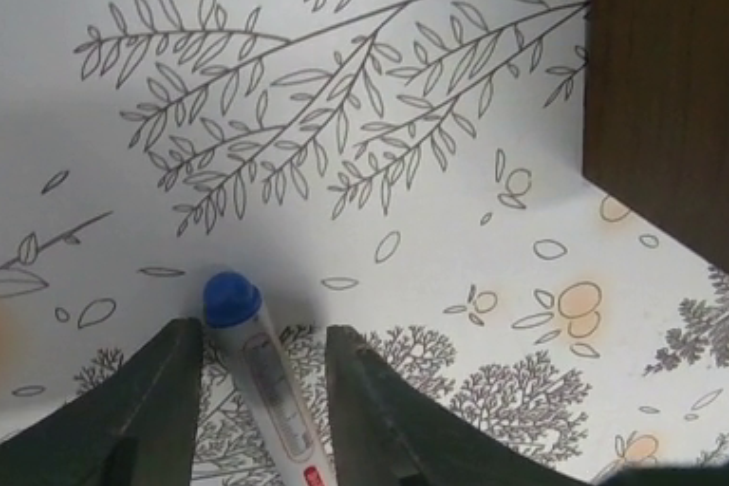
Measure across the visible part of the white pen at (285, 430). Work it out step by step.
True span ≈ 1.0 cm
Edges: (265, 441), (309, 420)
Apparent span = √((309 - 265)² + (441 - 420)²) = 49 px
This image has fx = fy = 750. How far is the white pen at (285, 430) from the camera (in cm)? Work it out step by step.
Depth = focal length · true span / apparent span = 750 · 1.0 / 49 = 15.3 cm
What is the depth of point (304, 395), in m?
0.166
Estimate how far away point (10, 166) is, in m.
0.128
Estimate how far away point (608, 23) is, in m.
0.133
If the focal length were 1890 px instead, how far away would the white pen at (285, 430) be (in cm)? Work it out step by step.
Depth = focal length · true span / apparent span = 1890 · 1.0 / 49 = 38.6 cm
